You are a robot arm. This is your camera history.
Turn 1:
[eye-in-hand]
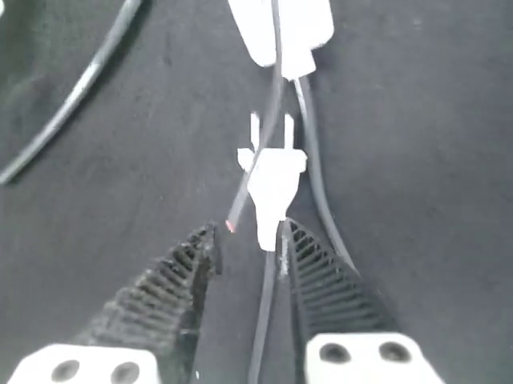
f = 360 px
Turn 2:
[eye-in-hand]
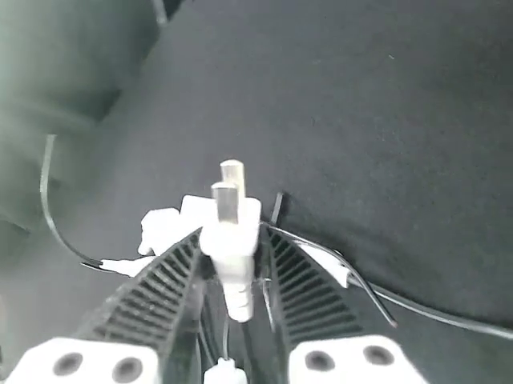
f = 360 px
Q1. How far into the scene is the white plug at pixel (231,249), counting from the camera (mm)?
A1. ~112 millimeters

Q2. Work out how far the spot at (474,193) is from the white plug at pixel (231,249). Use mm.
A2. ~142 millimeters

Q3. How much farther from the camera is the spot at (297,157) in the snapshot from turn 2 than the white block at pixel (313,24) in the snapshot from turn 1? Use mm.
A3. 133 millimeters

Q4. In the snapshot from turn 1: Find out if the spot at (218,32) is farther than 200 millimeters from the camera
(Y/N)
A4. N

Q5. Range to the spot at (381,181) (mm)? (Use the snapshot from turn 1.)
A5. ~146 millimeters

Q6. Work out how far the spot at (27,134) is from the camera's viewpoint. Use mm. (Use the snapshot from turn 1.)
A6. ~147 millimeters

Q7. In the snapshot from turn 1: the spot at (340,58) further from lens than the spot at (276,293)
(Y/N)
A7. N

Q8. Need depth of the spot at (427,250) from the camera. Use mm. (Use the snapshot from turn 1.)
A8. ~152 millimeters

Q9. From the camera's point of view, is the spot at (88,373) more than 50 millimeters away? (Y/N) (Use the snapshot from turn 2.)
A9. Y

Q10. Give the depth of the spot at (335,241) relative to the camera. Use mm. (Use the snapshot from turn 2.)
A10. ~237 millimeters

